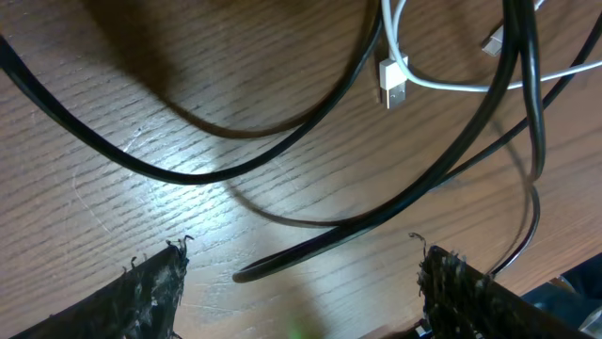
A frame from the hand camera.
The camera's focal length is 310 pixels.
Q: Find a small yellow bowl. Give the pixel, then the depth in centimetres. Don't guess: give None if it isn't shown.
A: None
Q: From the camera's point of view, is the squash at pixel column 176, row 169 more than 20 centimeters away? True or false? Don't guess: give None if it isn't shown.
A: None
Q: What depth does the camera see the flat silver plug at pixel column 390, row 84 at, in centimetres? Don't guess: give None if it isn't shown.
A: ~16 centimeters
